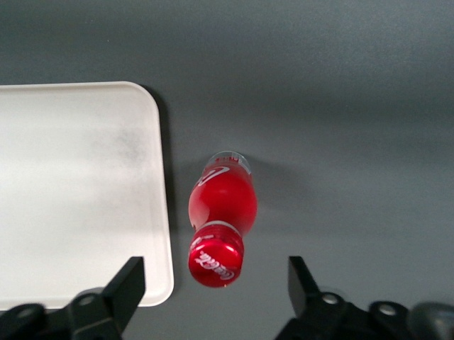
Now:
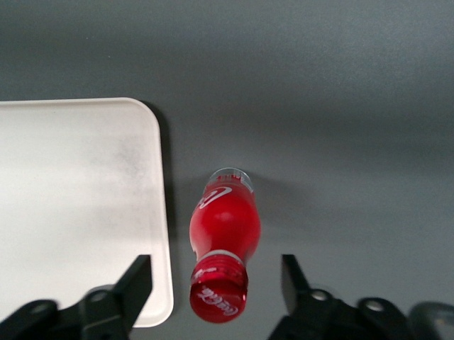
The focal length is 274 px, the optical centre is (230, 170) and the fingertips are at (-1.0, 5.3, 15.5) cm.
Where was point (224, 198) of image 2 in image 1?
[222, 176]
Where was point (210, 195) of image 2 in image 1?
[208, 174]
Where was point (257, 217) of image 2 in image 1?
[253, 196]
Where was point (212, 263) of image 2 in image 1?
[209, 231]
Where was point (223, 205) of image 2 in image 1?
[220, 183]
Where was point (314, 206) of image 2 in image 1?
[311, 190]
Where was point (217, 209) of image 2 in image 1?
[215, 186]
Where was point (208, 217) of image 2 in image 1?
[207, 192]
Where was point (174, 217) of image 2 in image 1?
[173, 200]
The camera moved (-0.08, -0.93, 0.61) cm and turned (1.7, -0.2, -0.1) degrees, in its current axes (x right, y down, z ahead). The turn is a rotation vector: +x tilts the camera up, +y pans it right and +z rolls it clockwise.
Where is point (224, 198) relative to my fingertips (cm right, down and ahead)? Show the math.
In image 1: (222, 176)
Lens distortion: small
With the camera's turn undone = (222, 176) rotated by (-1.7, 0.2, 0.1) degrees = (223, 184)
Shift in y = 184 - 198 = -14 px
Pixels from centre = 184 - 170 = 14 px
Depth = (focal length * move down - pixels from centre * move ahead) / shift = (274 * (-0.93) - 14 * 0.61) / (-14) = (-254.82 - 8.54) / (-14) = -263.36 / (-14) = 18.8 cm
Right of the camera = (x - centre x) * depth / focal length = (224 - 230) * 18.8 / 274 = -0.4 cm
Down from the camera = (y - centre y) * depth / focal length = (198 - 170) * 18.8 / 274 = 1.9 cm
From the fingertips = (right, down, depth) - fingertips = (-0.4, 1.9, 18.8) - (-1.0, 5.3, 15.5) = (0.6, -3.4, 3.3) cm
Is that point where the fingertips would close? no
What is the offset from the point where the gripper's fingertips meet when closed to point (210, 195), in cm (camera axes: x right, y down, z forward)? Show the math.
In image 1: (208, 174)
Lens distortion: small
With the camera's turn undone = (208, 174) rotated by (-1.7, 0.2, 0.1) degrees = (209, 182)
Shift in y = 182 - 195 = -13 px
Pixels from centre = 182 - 170 = 12 px
Depth = (focal length * move down - pixels from centre * move ahead) / shift = (274 * (-0.93) - 12 * 0.61) / (-13) = (-254.82 - 7.32) / (-13) = -262.14 / (-13) = 20.2 cm
Right of the camera = (x - centre x) * depth / focal length = (210 - 230) * 20.2 / 274 = -1.5 cm
Down from the camera = (y - centre y) * depth / focal length = (195 - 170) * 20.2 / 274 = 1.8 cm
From the fingertips = (right, down, depth) - fingertips = (-1.5, 1.8, 20.2) - (-1.0, 5.3, 15.5) = (-0.5, -3.5, 4.7) cm
Is that point where the fingertips would close? no
